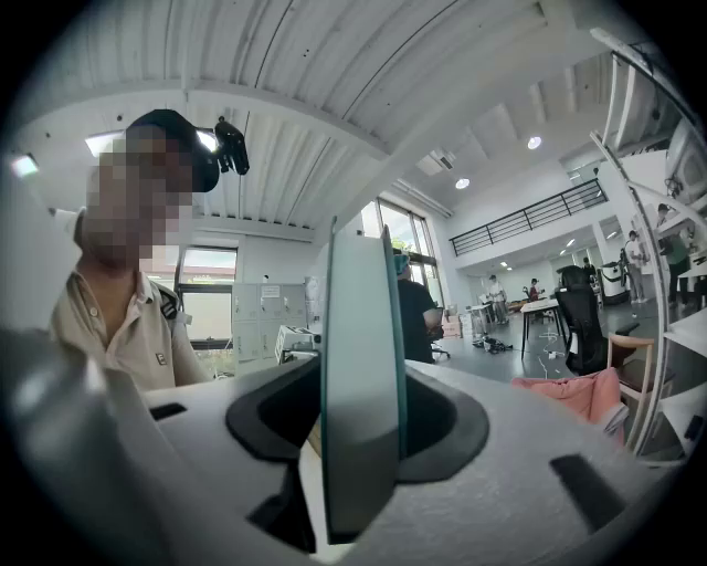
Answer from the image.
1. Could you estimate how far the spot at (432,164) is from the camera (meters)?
4.11 m.
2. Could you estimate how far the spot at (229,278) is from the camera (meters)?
2.33 m.
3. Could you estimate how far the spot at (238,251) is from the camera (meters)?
2.20 m.
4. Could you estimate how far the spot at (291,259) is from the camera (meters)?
2.67 m.
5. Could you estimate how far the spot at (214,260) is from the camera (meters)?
2.25 m.
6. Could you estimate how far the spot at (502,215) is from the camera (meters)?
4.43 m.
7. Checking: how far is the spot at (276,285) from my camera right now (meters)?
2.03 m.
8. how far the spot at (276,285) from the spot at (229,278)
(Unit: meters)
1.08 m.
